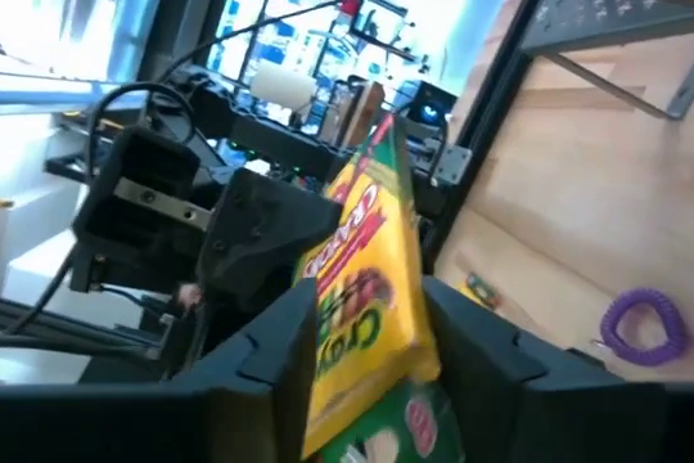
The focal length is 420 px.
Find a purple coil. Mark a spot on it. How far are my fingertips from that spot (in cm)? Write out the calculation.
Where the fingertips would meet: at (375, 301), depth ~ 10.9 cm
Purple coil: at (643, 296), depth ~ 28.2 cm
Forward = object depth - fingertip depth = 28.2 - 10.9 = 17.3 cm
Right of the fingertips ~ 19.9 cm
Down from the fingertips ~ 2.7 cm
Straight-line distance = sqrt(forward**2 + right**2 + down**2) = sqrt(17.3**2 + 19.9**2 + 2.7**2) = 26.5 cm
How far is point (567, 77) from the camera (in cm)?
45.3
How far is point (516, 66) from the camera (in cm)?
53.6
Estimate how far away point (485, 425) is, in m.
0.069
